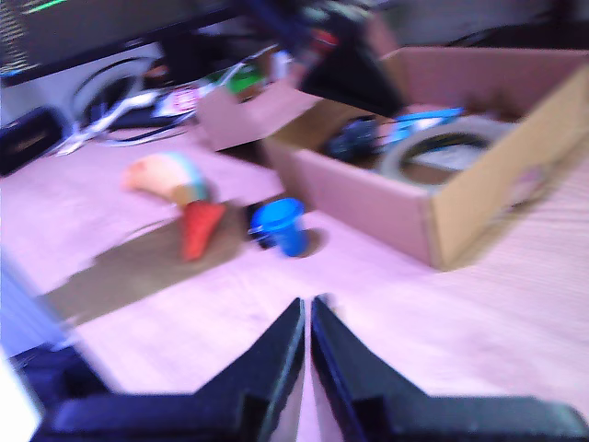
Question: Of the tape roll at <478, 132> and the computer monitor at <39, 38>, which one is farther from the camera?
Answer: computer monitor

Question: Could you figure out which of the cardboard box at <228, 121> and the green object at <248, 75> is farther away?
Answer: green object

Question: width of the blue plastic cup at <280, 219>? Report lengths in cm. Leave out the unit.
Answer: 4.8

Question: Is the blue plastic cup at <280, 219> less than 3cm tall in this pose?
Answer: No.

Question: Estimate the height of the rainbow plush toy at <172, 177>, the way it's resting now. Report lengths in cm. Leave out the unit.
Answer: 4.9

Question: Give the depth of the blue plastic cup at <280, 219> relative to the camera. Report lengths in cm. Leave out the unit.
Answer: 34.0

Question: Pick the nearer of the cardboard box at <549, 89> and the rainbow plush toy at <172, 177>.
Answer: cardboard box

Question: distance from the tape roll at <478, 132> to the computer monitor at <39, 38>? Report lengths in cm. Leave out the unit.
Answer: 74.4

